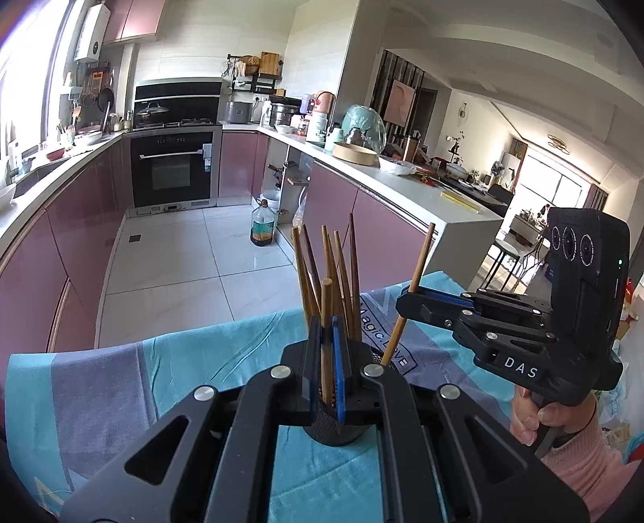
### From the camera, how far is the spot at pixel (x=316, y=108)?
5.1 feet

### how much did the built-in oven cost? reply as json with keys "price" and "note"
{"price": null, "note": "can't tell the oven's price from a photo"}

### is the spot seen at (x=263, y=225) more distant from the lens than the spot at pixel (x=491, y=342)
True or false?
True

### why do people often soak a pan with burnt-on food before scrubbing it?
soaking softens the stuck food so it comes off more easily.

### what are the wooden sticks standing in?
a black mesh holder

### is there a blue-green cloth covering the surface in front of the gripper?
yes, a blue-green cloth is spread out there.

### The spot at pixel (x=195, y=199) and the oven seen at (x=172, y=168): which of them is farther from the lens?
The spot at pixel (x=195, y=199)

